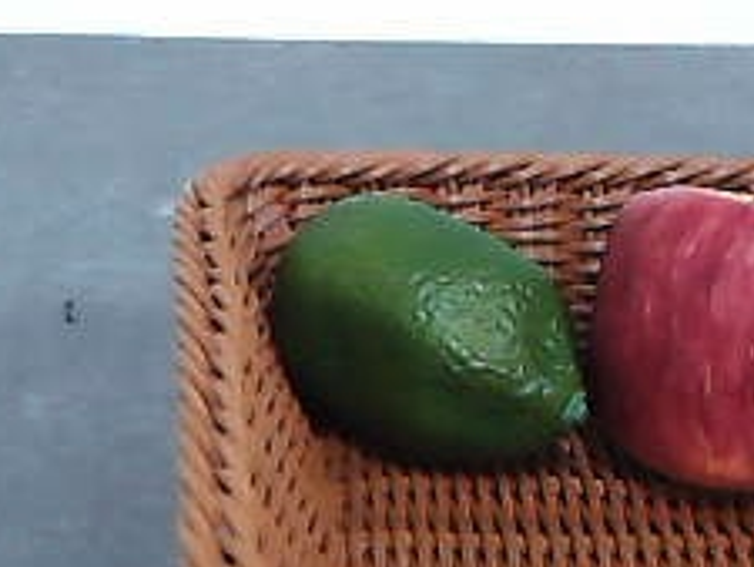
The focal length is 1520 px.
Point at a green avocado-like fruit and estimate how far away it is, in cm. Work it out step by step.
Position in the image: (420, 330)
Endpoints: (281, 266), (584, 418)
Size in the image = sqrt((584 - 281)^2 + (418 - 266)^2) = 339 px
Physical size: about 8.1 cm
Depth = focal length * physical size / size in the image = 1520 * 8.1 / 339 = 36.3 cm
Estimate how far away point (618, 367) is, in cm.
35.3
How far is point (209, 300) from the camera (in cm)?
32.5
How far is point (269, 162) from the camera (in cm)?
39.9
